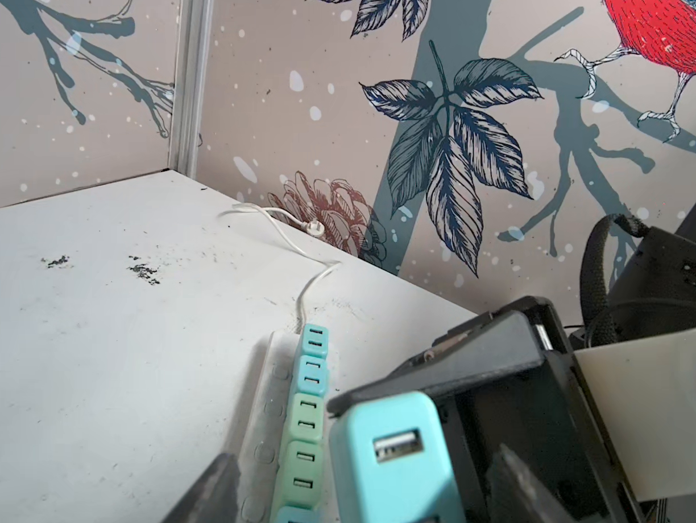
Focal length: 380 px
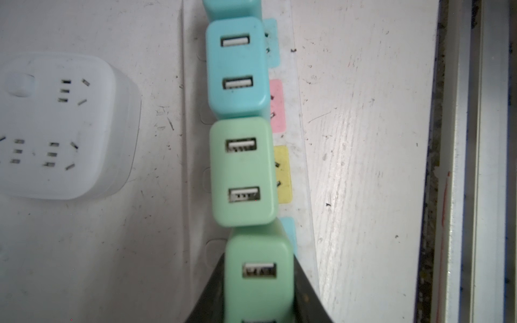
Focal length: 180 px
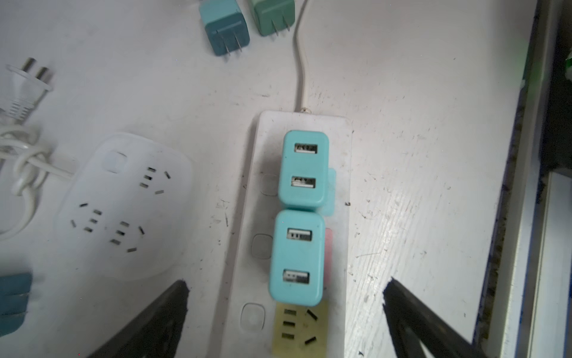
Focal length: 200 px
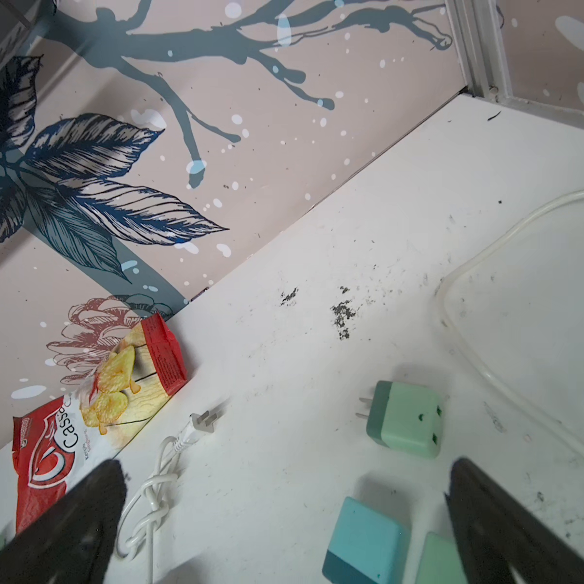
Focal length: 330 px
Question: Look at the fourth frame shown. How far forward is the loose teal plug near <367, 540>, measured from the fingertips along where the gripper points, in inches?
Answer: Around 2.0 inches.

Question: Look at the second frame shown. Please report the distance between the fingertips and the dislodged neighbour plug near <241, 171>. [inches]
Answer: Around 2.1 inches.

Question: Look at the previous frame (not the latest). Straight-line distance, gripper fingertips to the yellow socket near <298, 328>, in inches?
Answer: Around 2.1 inches.

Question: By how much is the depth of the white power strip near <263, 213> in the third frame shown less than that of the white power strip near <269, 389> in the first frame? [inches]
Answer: 8.3 inches.

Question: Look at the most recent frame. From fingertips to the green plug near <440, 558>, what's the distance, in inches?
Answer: Around 5.7 inches.

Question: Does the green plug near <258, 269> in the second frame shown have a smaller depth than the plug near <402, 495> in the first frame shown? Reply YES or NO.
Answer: YES.

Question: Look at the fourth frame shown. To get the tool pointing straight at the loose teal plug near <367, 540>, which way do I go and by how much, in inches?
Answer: 2.0 inches right / 5.2 inches down.

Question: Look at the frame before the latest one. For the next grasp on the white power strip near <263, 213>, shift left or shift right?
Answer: Left.

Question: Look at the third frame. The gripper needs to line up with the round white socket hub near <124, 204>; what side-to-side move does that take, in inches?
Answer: 4.8 inches left.

